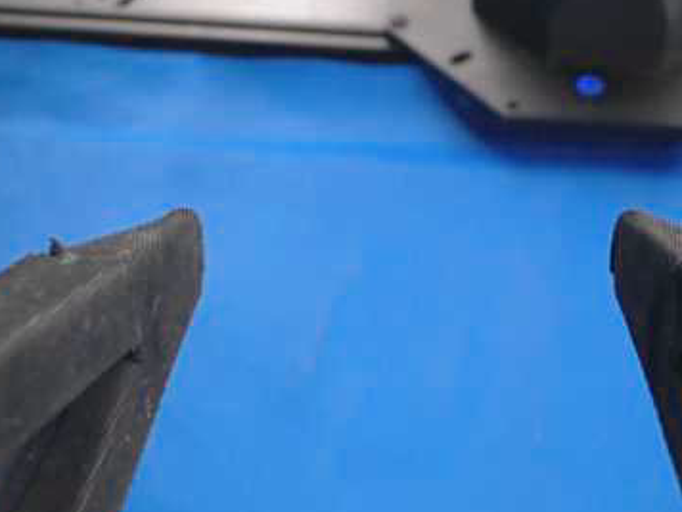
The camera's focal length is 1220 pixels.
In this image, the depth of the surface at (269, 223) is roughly 50.7 centimetres.
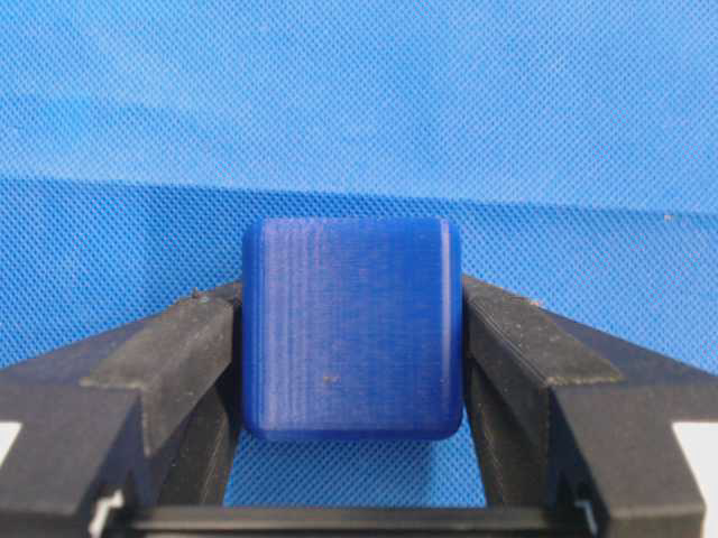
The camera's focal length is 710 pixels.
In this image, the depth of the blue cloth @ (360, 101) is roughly 17.4 centimetres.
